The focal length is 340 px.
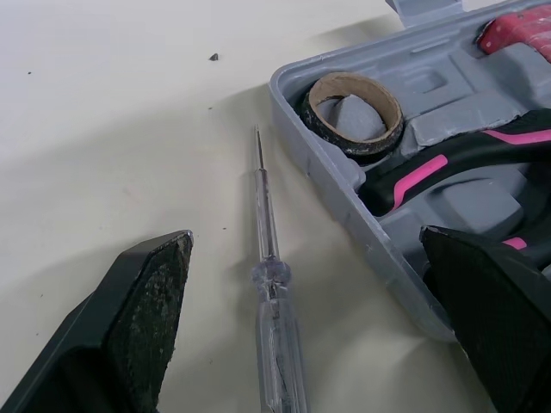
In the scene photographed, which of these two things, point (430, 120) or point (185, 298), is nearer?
point (185, 298)

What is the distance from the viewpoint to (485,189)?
0.12 metres

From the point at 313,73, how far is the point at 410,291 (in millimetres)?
94

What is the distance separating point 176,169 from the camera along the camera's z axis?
5.06 inches

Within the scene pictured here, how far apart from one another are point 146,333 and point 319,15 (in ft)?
0.61

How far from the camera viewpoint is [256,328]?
102mm

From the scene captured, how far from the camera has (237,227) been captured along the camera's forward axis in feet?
0.39

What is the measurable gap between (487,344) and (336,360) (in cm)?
4.2

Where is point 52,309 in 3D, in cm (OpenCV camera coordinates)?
(-6.9, 3.0, 10.1)

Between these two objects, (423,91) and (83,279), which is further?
(423,91)

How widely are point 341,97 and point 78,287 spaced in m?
0.12

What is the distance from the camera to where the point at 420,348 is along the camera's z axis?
10.1cm

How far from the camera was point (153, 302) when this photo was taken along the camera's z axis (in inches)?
2.85

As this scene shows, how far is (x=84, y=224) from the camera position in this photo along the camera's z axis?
0.12 meters

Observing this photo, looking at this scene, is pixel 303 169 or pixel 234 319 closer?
pixel 234 319

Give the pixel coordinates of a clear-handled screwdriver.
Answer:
(270,285)

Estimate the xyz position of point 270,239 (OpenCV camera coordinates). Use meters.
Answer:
(-0.003, 0.010, 0.114)

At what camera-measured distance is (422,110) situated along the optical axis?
14.3cm
